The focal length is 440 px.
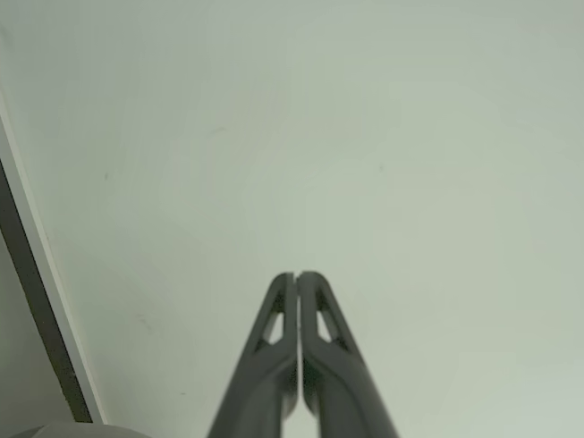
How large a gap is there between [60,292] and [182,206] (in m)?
0.296

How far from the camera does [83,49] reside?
0.578 metres

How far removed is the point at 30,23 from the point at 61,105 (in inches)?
4.19

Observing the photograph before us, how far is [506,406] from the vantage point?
2.798ft

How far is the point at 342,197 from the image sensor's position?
66.2 cm

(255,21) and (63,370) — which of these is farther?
(63,370)

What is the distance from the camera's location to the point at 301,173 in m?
0.647

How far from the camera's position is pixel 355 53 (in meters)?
0.572

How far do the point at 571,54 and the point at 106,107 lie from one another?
61.9 centimetres

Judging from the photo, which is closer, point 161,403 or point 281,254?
point 281,254

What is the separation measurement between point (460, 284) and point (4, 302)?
0.769 meters

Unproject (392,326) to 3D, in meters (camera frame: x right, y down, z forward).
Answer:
(0.180, 0.194, 0.770)

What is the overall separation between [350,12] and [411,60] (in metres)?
0.100

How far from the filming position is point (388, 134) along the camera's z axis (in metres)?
0.617

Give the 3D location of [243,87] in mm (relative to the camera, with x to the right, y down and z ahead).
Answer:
(-65, -176, 595)

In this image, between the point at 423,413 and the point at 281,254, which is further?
the point at 423,413

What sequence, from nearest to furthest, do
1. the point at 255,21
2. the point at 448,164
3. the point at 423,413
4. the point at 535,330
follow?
the point at 255,21 → the point at 448,164 → the point at 535,330 → the point at 423,413

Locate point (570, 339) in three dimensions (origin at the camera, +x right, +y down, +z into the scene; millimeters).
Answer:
(505, 218, 768)

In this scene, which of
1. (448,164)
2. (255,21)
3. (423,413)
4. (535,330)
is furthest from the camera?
(423,413)

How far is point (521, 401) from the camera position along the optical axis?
2.769 feet

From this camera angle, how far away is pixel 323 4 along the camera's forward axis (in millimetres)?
548

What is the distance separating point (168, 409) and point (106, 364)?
0.548 ft

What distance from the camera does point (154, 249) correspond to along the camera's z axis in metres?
0.714
